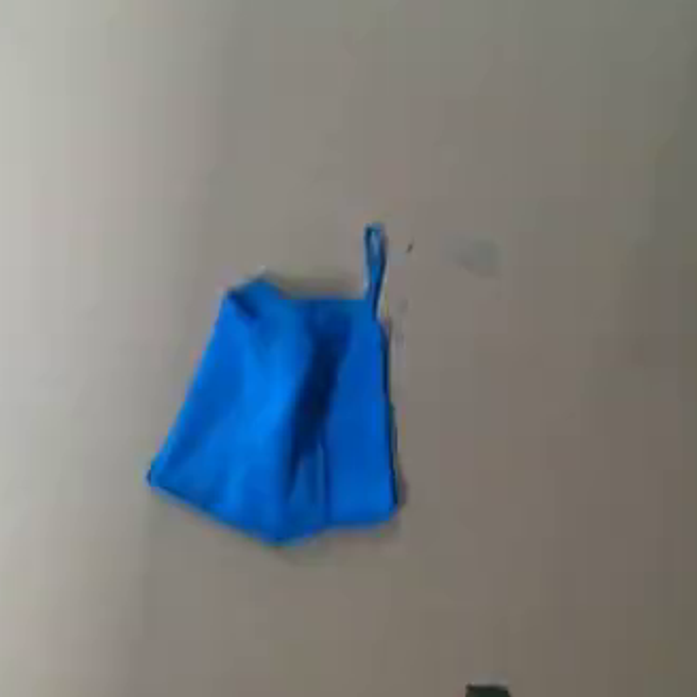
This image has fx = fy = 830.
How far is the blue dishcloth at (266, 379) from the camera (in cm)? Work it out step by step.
Real size ~ 16.8 cm
Edges: (262, 280), (274, 541)
Apparent size = sqrt((274 - 262)**2 + (541 - 280)**2) = 261 px
Depth = focal length * real size / apparent size = 830 * 16.8 / 261 = 53.4 cm
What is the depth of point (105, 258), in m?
0.499
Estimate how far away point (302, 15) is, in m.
0.487
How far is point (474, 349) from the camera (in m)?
0.536
